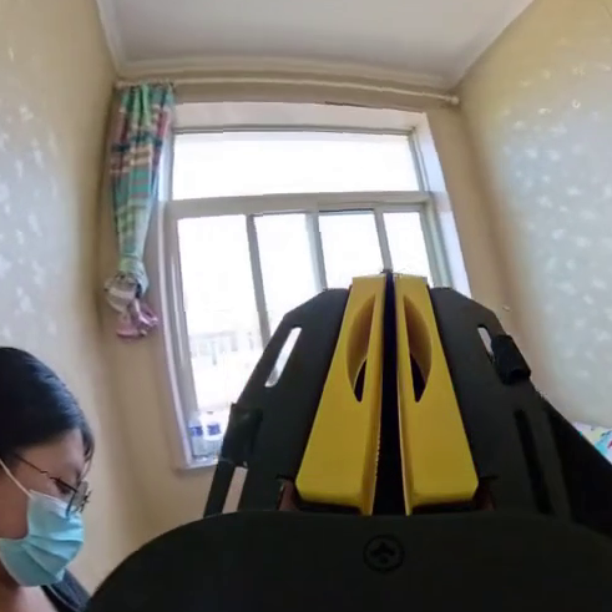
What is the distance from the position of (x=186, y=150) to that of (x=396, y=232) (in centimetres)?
160.8

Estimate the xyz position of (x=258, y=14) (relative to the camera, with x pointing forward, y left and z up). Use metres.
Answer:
(1.653, 0.376, 1.705)

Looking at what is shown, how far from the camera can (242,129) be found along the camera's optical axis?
226.3cm

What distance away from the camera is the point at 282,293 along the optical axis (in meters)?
2.200

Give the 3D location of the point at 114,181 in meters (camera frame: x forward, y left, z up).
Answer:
(1.710, 1.069, 0.642)

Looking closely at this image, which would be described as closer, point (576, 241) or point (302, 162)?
point (576, 241)

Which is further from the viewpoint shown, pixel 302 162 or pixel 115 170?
pixel 302 162

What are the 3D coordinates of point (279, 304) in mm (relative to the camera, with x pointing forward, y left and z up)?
(2181, 165, 8)

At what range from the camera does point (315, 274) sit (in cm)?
226.5

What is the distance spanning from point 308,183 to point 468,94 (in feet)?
5.029

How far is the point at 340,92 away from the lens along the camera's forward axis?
215.6cm

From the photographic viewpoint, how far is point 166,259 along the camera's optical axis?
6.572 feet

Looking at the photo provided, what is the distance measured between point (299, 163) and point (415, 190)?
3.030ft

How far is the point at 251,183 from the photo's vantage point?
89.27 inches

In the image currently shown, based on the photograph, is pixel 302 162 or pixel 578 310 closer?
pixel 578 310

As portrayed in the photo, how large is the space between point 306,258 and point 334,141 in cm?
97.2

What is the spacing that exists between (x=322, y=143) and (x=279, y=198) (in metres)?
0.599

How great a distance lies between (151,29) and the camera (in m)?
1.605

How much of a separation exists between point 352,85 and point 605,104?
1.666m

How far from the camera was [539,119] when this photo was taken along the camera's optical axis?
66.36 inches

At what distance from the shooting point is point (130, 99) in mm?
1741
